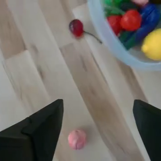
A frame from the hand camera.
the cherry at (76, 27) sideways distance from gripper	2.8cm left
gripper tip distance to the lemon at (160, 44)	12.7cm
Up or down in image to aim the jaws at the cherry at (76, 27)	Up
